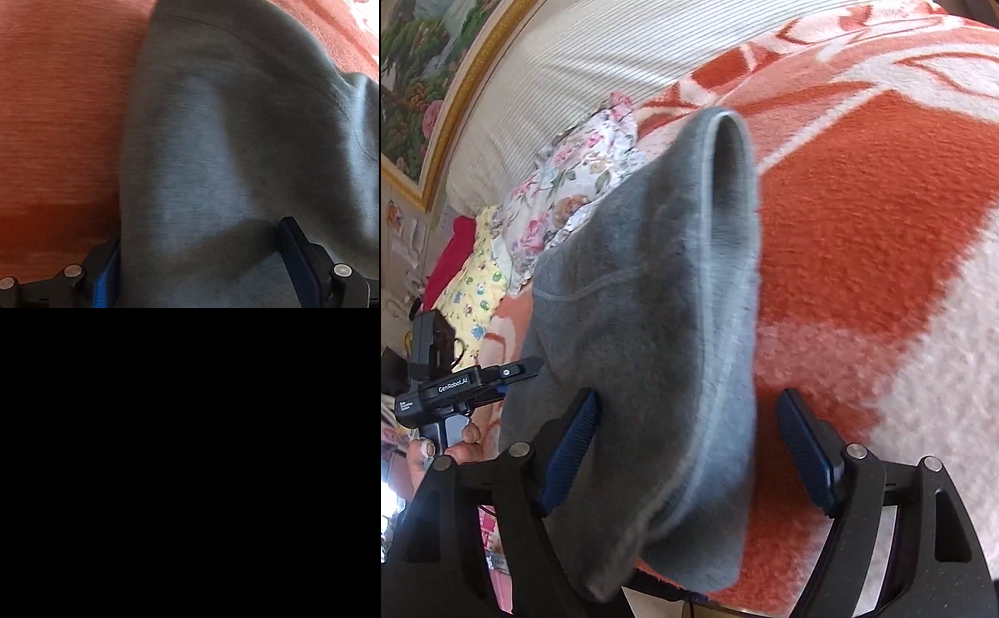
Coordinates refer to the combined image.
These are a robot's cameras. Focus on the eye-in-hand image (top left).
Measured from the camera, the closer of the grey sweatpants near (246, 134) and point (64, 16) is the grey sweatpants near (246, 134).
The direct distance between point (273, 143) and the grey sweatpants near (246, 134) works out to 0.015 m.
Point (273, 143) appears at a camera distance of 0.120 m.
Relative to the camera, point (215, 38) sits at a depth of 0.122 m.
As the crow flies, point (235, 220) to point (324, 157) is 0.059 m.
From where the picture was taken, point (235, 220) is about 0.103 m away.
Point (215, 38) lies at a distance from point (64, 16) of about 0.121 m.
